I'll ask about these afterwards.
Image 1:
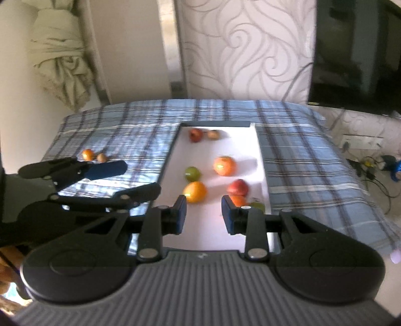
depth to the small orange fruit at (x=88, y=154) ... 40.9 cm
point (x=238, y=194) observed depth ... 27.8 cm
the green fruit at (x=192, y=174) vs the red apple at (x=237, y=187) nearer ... the red apple
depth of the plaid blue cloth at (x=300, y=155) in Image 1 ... 37.3 cm
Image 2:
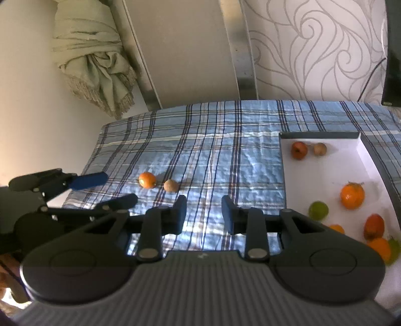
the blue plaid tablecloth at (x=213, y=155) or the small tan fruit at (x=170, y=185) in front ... the small tan fruit
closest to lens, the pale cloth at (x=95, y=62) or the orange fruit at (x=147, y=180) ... the orange fruit
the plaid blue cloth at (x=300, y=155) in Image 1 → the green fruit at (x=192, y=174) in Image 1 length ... 24.2 cm
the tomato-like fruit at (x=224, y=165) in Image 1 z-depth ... 32.6 cm
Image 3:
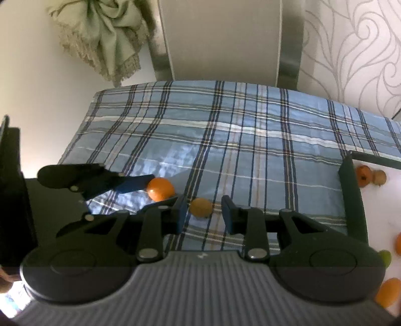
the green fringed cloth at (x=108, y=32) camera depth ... 32.4 cm
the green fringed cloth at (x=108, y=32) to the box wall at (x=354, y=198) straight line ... 54.8 cm
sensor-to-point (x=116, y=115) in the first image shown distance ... 56.6 cm
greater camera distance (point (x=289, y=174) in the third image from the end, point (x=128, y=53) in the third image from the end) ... point (x=128, y=53) in the third image from the end
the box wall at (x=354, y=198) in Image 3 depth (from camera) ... 16.5 cm
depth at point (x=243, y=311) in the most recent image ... 3.3 cm
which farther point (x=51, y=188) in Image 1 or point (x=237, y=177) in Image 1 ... point (x=237, y=177) in Image 1
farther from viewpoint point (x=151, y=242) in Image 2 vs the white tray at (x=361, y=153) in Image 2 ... the white tray at (x=361, y=153) in Image 2
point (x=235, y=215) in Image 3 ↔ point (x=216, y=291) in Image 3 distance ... 5.7 cm
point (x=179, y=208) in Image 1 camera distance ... 9.8 cm
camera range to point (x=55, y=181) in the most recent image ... 14.0 cm
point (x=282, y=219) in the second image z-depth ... 7.6 cm
